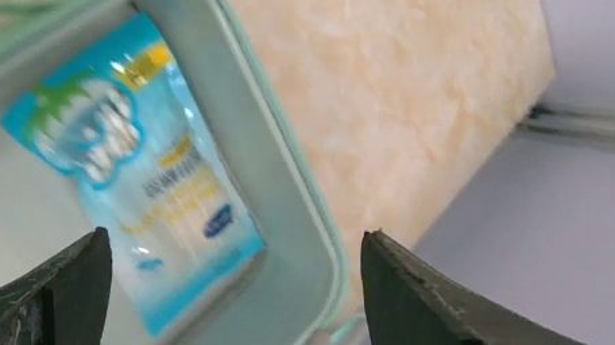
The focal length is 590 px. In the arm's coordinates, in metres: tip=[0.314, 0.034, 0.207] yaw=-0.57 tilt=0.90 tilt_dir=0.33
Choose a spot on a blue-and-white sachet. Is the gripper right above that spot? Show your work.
Blue-and-white sachet: at (131, 182)
Where the gripper would land: (8, 143)
Error right in the picture ≈ 0.054 m
Error up in the picture ≈ -0.023 m
Picture right, in the arm's axes = (cos(yaw), sin(yaw)) = (cos(-0.57), sin(-0.57)) = (0.842, -0.540)
Picture up, in the arm's axes = (-sin(yaw), cos(yaw)) = (0.540, 0.842)
Move = error right * picture right + error up * picture up = 0.054 * (0.842, -0.540) + (-0.023) * (0.540, 0.842) = (0.033, -0.049) m
Target = tip + move = (0.314, 0.034) + (0.033, -0.049) = (0.347, -0.015) m
Distance to move = sqrt(0.033^2 + (-0.049)^2) = 0.059 m
Lined up (within 0.02 m)? 0.059 >= 0.02, so no
